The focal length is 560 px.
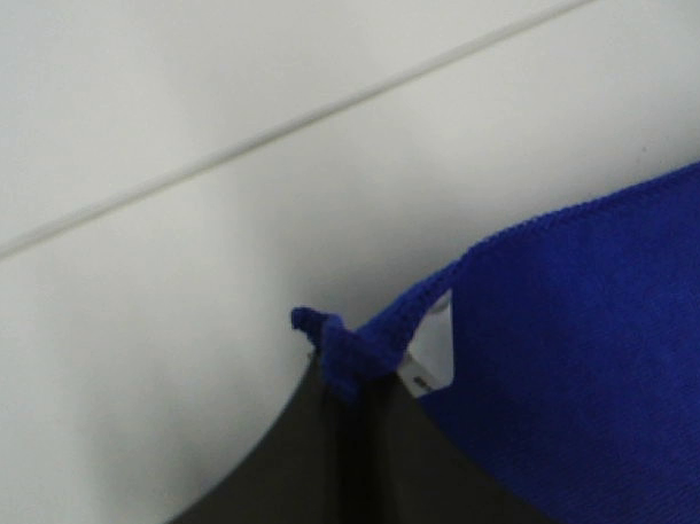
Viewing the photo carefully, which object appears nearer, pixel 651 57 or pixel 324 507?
pixel 324 507

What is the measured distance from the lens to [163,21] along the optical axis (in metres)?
0.217

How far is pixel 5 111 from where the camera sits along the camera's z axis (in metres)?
0.206

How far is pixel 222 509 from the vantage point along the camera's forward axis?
6.6cm

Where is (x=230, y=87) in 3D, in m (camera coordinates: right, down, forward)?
(-0.044, -0.065, 0.208)

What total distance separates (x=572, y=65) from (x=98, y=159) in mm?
174

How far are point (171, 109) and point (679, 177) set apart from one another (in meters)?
0.176

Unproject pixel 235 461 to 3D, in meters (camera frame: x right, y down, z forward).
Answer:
(-0.034, 0.059, 0.171)

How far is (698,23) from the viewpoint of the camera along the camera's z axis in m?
0.211

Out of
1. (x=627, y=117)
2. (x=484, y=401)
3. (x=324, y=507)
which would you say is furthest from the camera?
(x=627, y=117)

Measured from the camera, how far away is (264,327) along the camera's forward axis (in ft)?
0.599

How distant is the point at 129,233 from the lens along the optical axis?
193 millimetres

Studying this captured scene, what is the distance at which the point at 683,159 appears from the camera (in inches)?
7.70

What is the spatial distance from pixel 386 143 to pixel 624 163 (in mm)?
82

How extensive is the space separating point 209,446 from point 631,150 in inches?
6.69

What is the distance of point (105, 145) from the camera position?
202 mm

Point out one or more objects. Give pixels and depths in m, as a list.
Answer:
- small white tag (434, 352): 0.170 m

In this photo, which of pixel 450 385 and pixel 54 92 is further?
pixel 54 92
